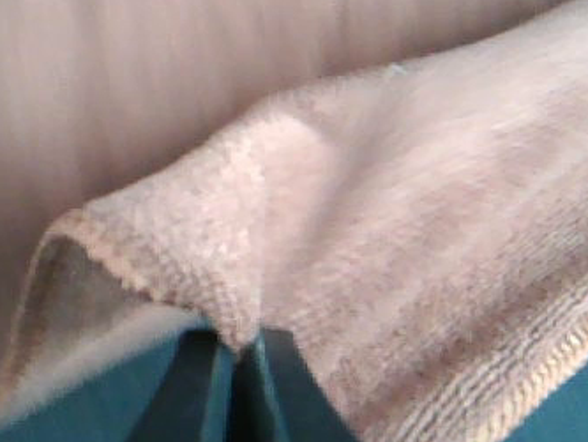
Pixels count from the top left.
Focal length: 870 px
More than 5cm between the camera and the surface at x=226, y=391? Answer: yep
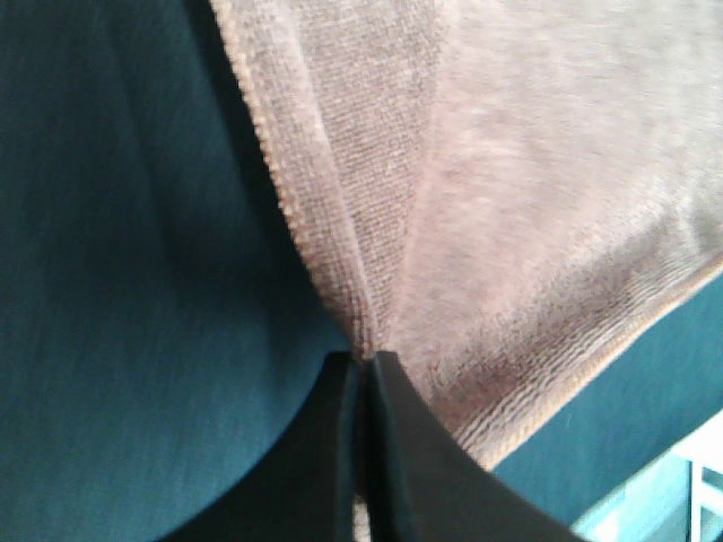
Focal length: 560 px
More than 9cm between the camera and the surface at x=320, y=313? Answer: yep
